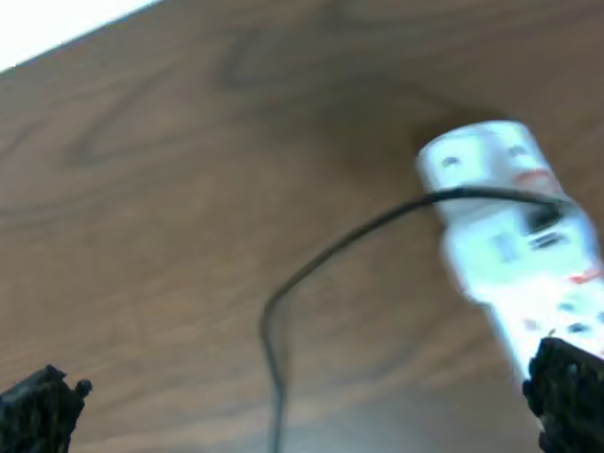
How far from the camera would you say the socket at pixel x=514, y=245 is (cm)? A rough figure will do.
24 cm
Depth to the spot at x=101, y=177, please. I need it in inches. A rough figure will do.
14 in
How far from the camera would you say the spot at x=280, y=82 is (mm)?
350 mm
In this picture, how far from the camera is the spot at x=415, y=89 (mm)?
334 mm
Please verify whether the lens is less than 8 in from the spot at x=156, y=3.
No
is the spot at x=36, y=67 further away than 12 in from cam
Yes
